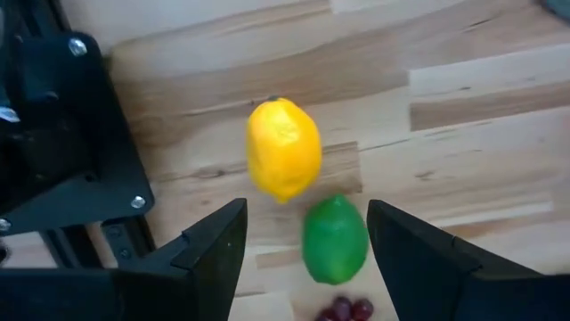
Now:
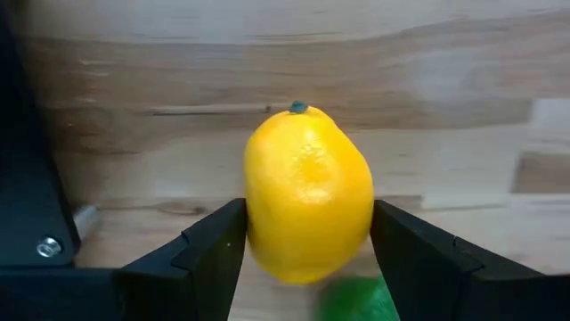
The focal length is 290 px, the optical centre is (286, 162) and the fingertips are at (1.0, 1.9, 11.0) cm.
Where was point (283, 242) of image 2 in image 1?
[273, 176]
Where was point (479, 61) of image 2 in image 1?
[371, 54]
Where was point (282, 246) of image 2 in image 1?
[273, 178]
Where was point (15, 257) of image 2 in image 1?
[116, 210]
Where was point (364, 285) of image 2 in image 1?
[328, 199]
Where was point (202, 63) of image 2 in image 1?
[210, 82]
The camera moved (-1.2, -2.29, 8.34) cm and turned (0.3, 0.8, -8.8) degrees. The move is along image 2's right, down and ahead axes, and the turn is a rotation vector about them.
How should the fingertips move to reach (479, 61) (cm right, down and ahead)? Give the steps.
Same point in image 1: (371, 54)
Lens distortion: small
With the camera's turn undone = (371, 54) rotated by (-0.3, -0.8, 8.8) degrees = (382, 70)
Shift in x = 382 - 479 = -97 px
Pixels from centre = 382 - 286 = 96 px
Depth = (focal length · move right - pixels from centre · move ahead) / shift = (290 · (-1.2) - 96 · 8.34) / (-97) = (-348 - 800.64) / (-97) = -1148.64 / (-97) = 11.8 cm
Right of the camera = (x - centre x) · depth / focal length = (479 - 286) · 11.8 / 290 = 7.9 cm
Down from the camera = (y - centre y) · depth / focal length = (61 - 162) · 11.8 / 290 = -4.1 cm
From the fingertips = (right, down, depth) - fingertips = (7.9, -4.1, 11.8) - (1.0, 1.9, 11.0) = (6.9, -6.0, 0.8) cm
Would closing now pinch that exact spot? no
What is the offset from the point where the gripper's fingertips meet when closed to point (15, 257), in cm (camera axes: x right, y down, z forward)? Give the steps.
Same point in image 1: (116, 210)
Lens distortion: small
With the camera's turn undone = (116, 210) rotated by (-0.3, -0.8, 8.8) degrees = (105, 185)
Shift in x = 105 - 15 = 90 px
Pixels from centre = 105 - 286 = -181 px
Depth = (focal length · move right - pixels from centre · move ahead) / shift = (290 · (-1.2) - (-181) · 8.34) / 90 = (-348 - (-1509.54)) / 90 = 1161.54 / 90 = 12.9 cm
Right of the camera ≈ -12.2 cm
Down from the camera ≈ 4.3 cm
From the fingertips = (right, down, depth) - fingertips = (-12.2, 4.3, 12.9) - (1.0, 1.9, 11.0) = (-13.2, 2.4, 1.9) cm
Would closing now pinch that exact spot? no
